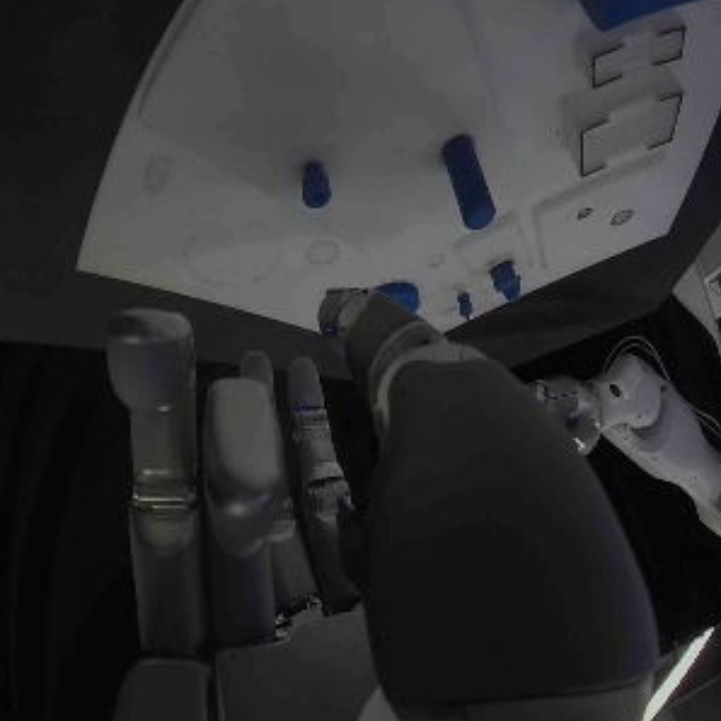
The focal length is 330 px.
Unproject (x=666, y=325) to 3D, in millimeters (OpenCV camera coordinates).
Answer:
(1257, -167, 981)

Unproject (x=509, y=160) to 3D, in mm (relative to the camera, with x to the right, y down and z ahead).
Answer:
(81, -93, 161)

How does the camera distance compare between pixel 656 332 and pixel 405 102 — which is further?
pixel 656 332

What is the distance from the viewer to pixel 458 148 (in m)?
0.142

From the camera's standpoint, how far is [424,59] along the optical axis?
108 mm

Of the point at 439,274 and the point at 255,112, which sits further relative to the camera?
the point at 439,274

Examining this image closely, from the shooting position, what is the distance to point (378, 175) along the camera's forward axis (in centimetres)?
15.9

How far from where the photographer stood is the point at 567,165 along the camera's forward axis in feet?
0.599

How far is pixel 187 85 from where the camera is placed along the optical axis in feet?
0.307

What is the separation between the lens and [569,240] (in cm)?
26.0

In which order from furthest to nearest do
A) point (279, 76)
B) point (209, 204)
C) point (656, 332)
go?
point (656, 332), point (209, 204), point (279, 76)

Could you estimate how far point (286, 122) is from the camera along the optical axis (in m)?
0.121

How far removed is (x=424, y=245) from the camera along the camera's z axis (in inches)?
9.72

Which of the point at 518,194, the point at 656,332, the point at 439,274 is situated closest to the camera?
the point at 518,194

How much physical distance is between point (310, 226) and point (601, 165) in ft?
0.603

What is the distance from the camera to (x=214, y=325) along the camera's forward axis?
0.277m

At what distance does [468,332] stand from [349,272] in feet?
0.857

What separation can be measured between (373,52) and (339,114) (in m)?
0.027

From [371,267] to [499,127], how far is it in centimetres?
13.6

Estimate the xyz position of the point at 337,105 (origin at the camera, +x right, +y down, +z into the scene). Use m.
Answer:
(-0.010, -0.084, 0.120)

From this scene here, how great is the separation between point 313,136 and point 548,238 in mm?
220
